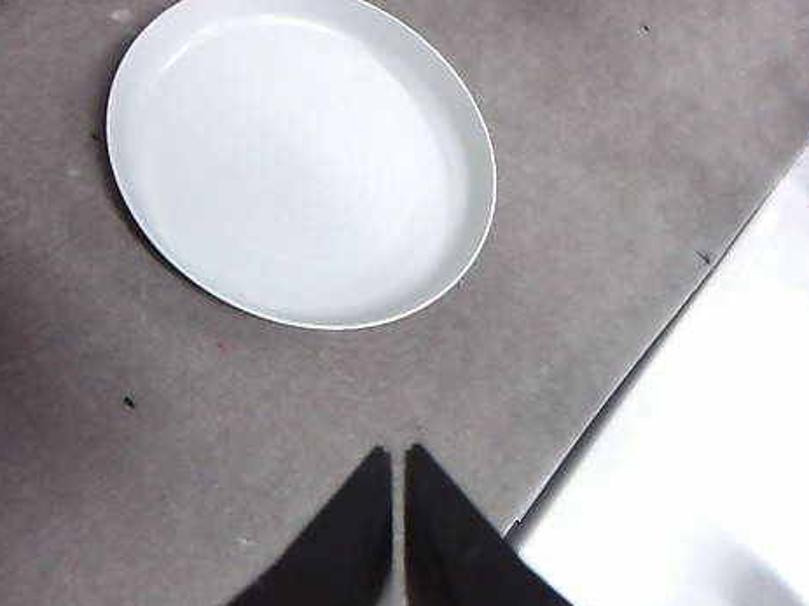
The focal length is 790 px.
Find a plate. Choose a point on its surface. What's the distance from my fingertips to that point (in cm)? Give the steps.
Where the fingertips would meet: at (405, 469), depth ≈ 12.3 cm
Plate: at (303, 159), depth ≈ 38.7 cm
Forward = object depth - fingertip depth = 38.7 - 12.3 = 26.4 cm
Right of the fingertips ≈ -4.8 cm
Down from the fingertips ≈ -8.8 cm
Straight-line distance = √(forward² + right² + down²) = √(26.4² + (-4.8)² + (-8.8)²) = 28.2 cm
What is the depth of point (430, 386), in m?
0.369
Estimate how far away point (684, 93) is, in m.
0.507
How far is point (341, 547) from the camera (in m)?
0.090
